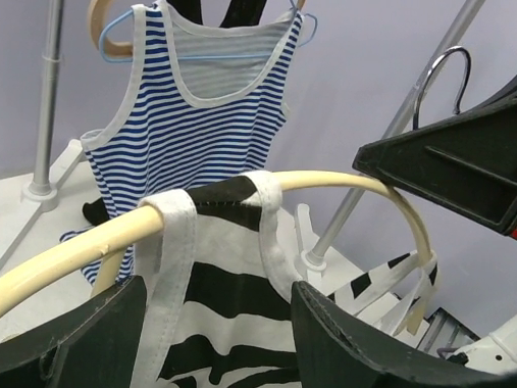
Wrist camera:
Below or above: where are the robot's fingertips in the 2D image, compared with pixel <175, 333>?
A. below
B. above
B
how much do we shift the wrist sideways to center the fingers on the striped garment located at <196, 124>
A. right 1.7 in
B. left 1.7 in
B
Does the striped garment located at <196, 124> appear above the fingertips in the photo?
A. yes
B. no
A
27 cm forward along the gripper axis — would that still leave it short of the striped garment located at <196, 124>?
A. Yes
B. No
A
